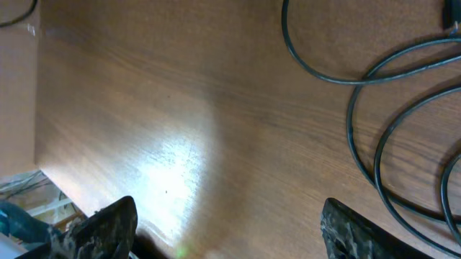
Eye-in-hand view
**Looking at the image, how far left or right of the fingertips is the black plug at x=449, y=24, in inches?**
right 7.5 inches

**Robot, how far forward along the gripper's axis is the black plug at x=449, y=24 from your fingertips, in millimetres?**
150 millimetres

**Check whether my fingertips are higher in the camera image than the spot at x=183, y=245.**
yes

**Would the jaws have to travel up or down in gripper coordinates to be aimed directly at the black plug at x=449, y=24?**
up

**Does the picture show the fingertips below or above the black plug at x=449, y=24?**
below

